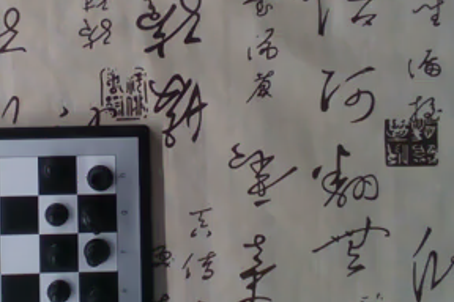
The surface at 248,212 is 0.0 centimetres above the table.
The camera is 42.6 centimetres above the table.
